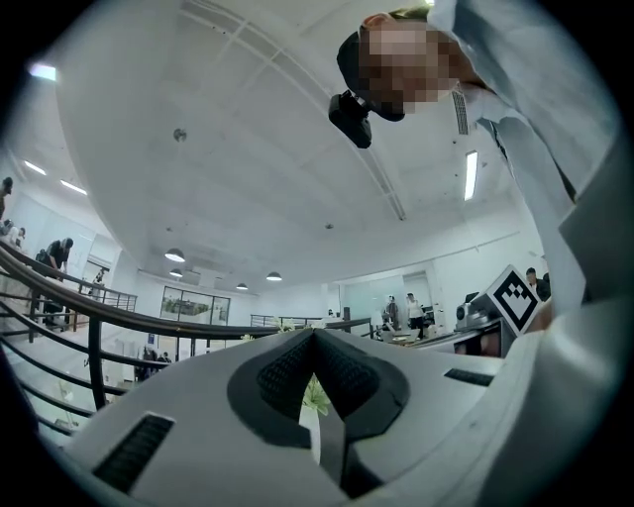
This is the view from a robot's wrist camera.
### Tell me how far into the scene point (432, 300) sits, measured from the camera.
The camera is 4014 mm from point (432, 300).

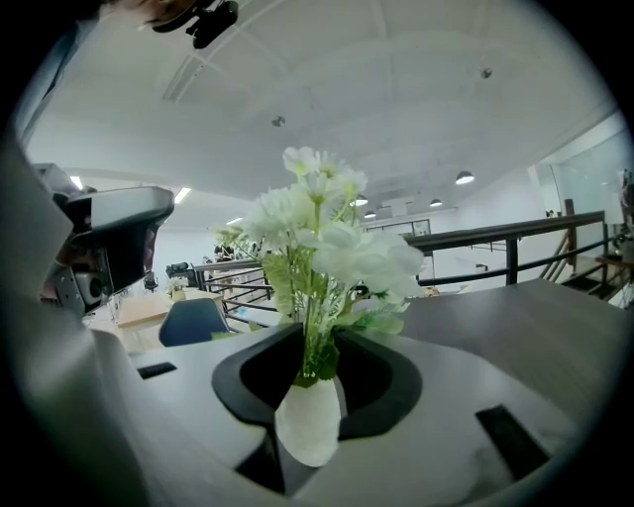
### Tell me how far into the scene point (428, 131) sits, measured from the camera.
The camera is 2535 mm from point (428, 131).

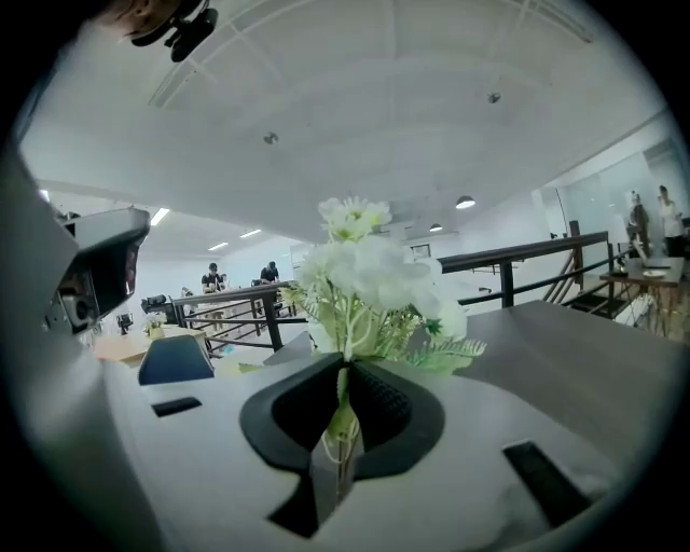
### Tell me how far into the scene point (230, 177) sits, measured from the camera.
The camera is 2283 mm from point (230, 177).

